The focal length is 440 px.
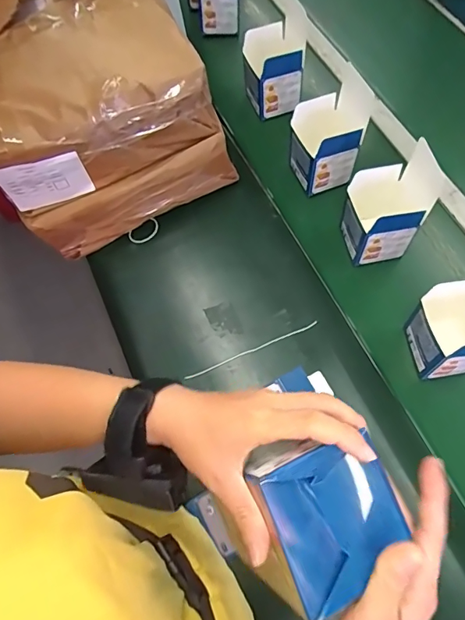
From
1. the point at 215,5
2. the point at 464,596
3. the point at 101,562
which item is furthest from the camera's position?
the point at 215,5

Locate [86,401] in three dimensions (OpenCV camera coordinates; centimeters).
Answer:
(-11.4, 7.1, 36.0)

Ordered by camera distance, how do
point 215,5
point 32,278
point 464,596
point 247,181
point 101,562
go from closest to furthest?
point 101,562
point 464,596
point 247,181
point 215,5
point 32,278

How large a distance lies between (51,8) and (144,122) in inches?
9.10

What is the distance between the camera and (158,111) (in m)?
0.575

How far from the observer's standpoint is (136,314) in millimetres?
733

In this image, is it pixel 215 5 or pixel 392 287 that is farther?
pixel 215 5

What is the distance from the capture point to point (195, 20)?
91.2cm

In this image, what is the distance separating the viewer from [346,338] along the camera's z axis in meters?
0.624

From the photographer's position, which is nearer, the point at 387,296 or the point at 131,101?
the point at 131,101

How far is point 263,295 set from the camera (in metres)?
0.687

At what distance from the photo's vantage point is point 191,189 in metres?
0.690

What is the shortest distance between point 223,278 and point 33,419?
422mm

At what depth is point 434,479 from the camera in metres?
0.285

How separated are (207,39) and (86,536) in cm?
94.7

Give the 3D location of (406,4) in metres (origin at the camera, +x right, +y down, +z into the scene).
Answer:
(0.418, -0.733, 0.985)

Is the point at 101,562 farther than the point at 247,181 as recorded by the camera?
No

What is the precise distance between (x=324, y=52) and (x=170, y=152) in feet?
1.426

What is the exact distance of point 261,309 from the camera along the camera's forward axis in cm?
67.3

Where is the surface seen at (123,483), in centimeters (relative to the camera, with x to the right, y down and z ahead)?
(-7.5, 12.0, 32.1)

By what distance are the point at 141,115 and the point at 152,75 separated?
0.063 meters

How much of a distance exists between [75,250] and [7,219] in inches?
55.65

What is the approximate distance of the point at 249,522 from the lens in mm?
281
